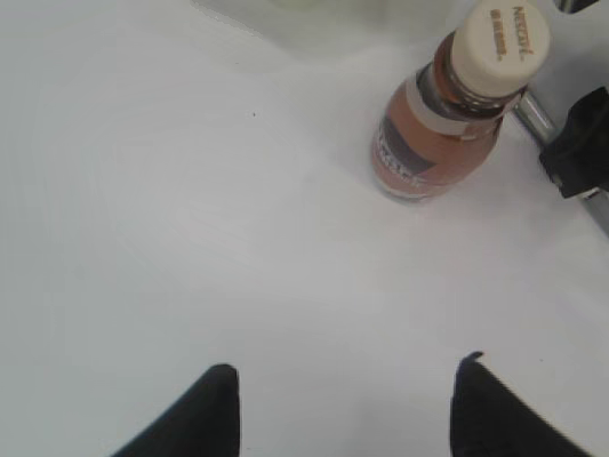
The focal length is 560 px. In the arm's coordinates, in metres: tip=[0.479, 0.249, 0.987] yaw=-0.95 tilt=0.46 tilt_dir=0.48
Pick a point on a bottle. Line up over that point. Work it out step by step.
Bottle: at (441, 122)
Spot straight below the gripper: (315, 339)
Gap right in the picture ≈ 0.049 m
Gap up in the picture ≈ 0.099 m
Picture right, in the arm's axes = (cos(yaw), sin(yaw)) = (cos(-0.95), sin(-0.95)) = (0.582, -0.813)
Picture up, in the arm's axes = (-sin(yaw), cos(yaw)) = (0.813, 0.582)
Move = gap right × picture right + gap up × picture up = 0.049 × (0.582, -0.813) + 0.099 × (0.813, 0.582) = (0.109, 0.018) m
Target = tip + move = (0.479, 0.249) + (0.109, 0.018) = (0.588, 0.267) m
Length of the move = √(0.109² + 0.018²) = 0.110 m
Already lined up (within 0.02 m)? 0.110 ≥ 0.02, so no
